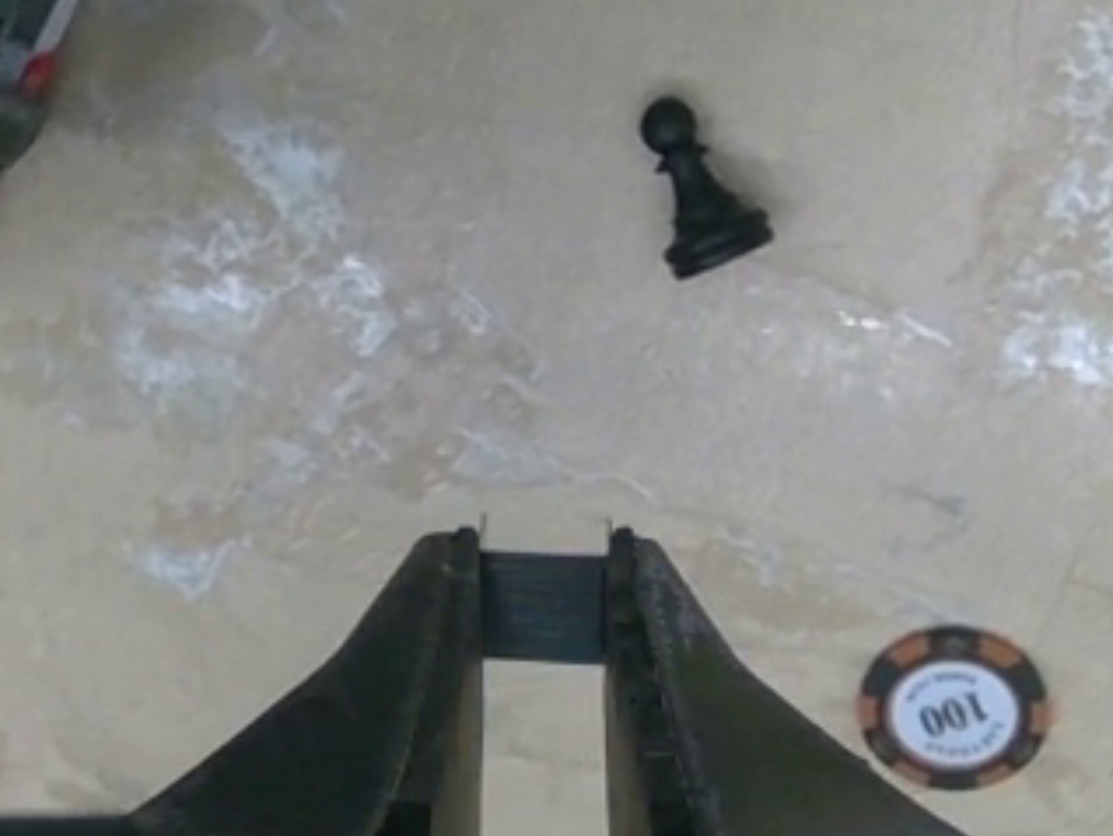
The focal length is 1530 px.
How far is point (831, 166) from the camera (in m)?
0.288
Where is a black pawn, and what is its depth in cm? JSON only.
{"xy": [722, 229], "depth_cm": 27.9}
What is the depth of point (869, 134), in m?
0.284
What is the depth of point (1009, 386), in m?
0.298
